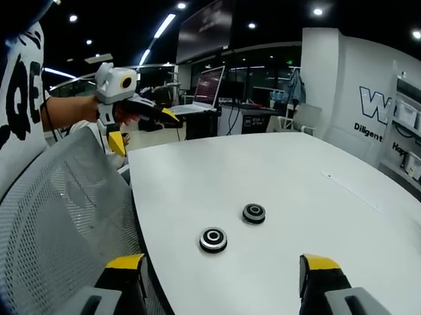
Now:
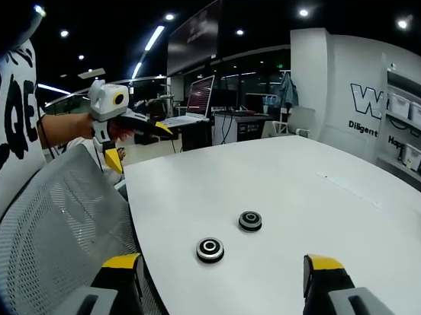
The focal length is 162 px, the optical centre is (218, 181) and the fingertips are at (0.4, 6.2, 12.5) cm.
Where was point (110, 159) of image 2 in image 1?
[114, 142]
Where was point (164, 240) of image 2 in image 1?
[167, 227]
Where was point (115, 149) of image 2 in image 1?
[119, 132]
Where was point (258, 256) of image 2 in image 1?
[260, 249]
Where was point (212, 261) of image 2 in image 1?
[215, 251]
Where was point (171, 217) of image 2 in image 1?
[175, 205]
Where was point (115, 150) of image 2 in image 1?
[119, 133]
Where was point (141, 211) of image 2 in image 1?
[145, 198]
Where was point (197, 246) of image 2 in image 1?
[201, 235]
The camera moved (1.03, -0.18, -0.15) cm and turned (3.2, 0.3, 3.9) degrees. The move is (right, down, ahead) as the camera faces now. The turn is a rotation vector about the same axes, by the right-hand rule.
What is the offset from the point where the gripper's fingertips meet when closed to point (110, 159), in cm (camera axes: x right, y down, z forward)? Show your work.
Match in image 1: (114, 142)
Lens distortion: too large to triangulate
Depth by eye ≈ 21.8 cm
Right of the camera ≈ -17.4 cm
Down from the camera ≈ -3.6 cm
From the fingertips = (right, down, depth) - fingertips = (-17.4, -3.6, 21.8) - (0.4, 6.2, 12.5) = (-17.8, -9.8, 9.3) cm
Would the fingertips close on that exact spot? no
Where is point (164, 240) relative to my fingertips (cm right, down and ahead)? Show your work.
Match in image 1: (167, 227)
Lens distortion: small
With the camera's turn undone = (167, 227) rotated by (-3.2, -0.3, -3.9) degrees = (169, 241)
Shift in x = 169 - 164 = 5 px, too small to triangulate
Depth by eye ≈ 26.0 cm
Right of the camera ≈ -9.5 cm
Down from the camera ≈ 10.3 cm
From the fingertips = (right, down, depth) - fingertips = (-9.5, 10.3, 26.0) - (0.4, 6.2, 12.5) = (-9.9, 4.1, 13.5) cm
Would the fingertips close on that exact spot? no
